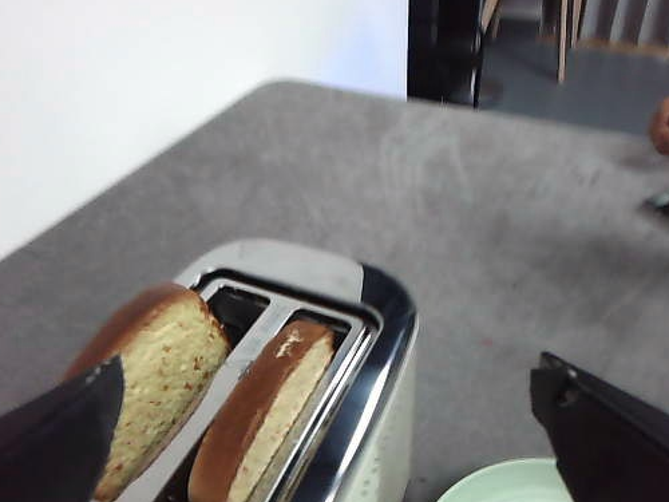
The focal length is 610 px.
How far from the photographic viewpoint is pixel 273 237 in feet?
2.347

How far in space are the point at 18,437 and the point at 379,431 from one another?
0.230 metres

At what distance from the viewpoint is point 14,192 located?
27.66 inches

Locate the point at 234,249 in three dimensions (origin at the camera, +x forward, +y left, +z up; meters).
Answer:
(0.403, 0.066, 0.001)

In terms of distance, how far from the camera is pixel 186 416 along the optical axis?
0.306 m

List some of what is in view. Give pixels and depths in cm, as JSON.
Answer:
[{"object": "toaster", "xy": [380, 360], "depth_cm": 32.2}, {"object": "taller speckled bread", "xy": [166, 379], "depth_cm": 31.2}]

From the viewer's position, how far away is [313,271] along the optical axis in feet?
1.255

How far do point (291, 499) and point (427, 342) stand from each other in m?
0.332

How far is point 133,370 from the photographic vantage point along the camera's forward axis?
29.1 cm

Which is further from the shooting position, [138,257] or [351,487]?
[138,257]

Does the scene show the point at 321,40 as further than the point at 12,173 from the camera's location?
Yes

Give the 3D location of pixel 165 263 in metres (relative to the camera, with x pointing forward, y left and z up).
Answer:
(0.687, 0.191, -0.014)

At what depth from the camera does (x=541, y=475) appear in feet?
1.442

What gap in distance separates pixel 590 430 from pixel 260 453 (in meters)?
0.175

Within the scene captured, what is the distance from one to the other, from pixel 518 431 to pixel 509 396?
34 millimetres

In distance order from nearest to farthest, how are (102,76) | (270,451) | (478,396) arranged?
(270,451)
(478,396)
(102,76)

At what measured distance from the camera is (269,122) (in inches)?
37.65

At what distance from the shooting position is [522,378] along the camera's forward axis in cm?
53.6
